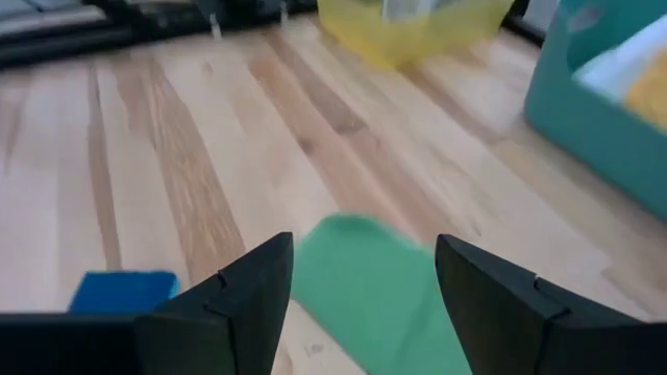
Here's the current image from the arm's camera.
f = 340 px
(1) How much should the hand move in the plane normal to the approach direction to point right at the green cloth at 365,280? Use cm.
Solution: 1.3 cm to the right and 9.9 cm down
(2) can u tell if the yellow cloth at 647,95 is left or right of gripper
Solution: right
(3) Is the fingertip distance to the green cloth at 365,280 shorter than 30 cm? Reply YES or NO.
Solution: YES
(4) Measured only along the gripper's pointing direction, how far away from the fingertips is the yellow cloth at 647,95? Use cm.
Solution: 21.4 cm
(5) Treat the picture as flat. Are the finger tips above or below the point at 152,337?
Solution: above
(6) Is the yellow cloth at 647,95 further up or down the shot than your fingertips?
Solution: up
